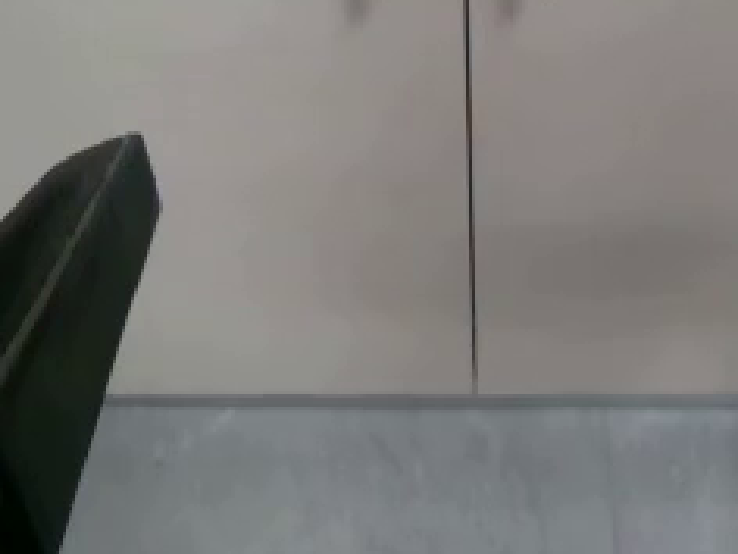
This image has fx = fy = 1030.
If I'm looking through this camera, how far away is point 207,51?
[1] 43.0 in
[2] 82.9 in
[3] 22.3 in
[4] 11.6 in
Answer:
[3]
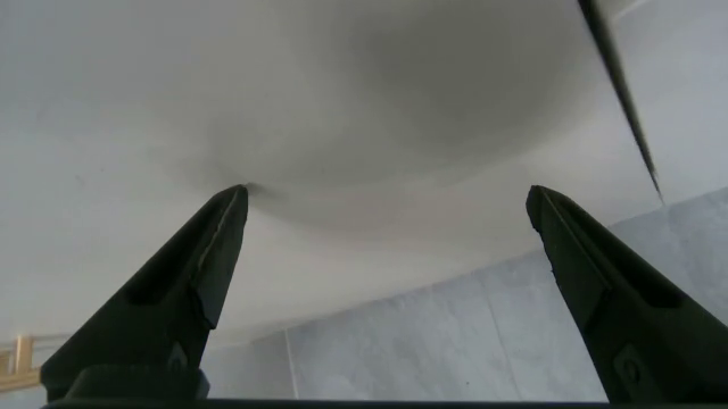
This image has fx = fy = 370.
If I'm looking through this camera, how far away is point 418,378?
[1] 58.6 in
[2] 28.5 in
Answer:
[2]
